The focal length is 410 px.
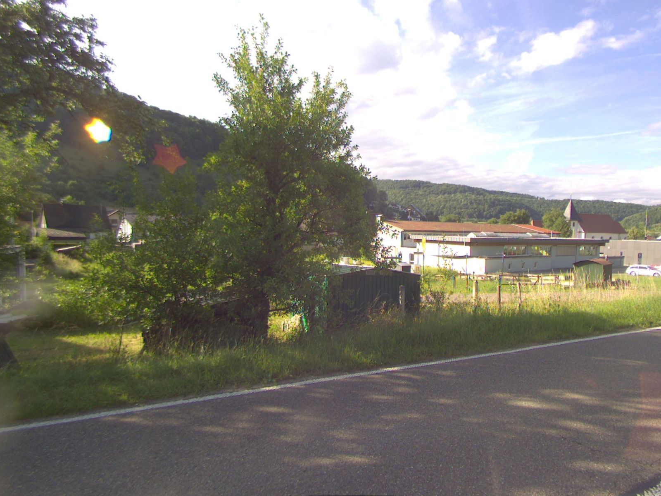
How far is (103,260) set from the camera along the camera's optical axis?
270 inches

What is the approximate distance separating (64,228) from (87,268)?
81636 millimetres

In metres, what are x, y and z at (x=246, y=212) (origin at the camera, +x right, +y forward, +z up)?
(-1.37, 6.76, 0.56)

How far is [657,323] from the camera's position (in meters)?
8.13

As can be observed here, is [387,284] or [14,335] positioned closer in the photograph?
[387,284]

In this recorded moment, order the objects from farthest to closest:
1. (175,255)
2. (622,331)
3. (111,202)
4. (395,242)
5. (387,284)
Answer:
(395,242) → (387,284) → (622,331) → (175,255) → (111,202)

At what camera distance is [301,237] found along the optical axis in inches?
267

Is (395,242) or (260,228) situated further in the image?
(395,242)

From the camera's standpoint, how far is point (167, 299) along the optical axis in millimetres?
6726

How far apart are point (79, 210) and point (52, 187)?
3307 inches

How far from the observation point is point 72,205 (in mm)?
80993

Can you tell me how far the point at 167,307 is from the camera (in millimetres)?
6688

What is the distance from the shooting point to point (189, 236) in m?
6.31

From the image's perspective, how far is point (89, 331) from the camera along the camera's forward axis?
40.4 feet

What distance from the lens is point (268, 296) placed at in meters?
5.87

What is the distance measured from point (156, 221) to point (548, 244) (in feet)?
227

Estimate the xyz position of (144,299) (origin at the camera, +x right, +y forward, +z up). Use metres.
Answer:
(-2.95, 6.67, -0.80)

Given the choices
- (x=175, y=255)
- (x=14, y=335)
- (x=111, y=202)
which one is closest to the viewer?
(x=111, y=202)

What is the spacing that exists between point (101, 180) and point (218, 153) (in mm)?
1834

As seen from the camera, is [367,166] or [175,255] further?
[367,166]

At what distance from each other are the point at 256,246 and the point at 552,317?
18.6 ft

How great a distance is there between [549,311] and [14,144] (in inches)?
452

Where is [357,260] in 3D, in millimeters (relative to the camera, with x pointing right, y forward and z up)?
(560, 8309, -241)
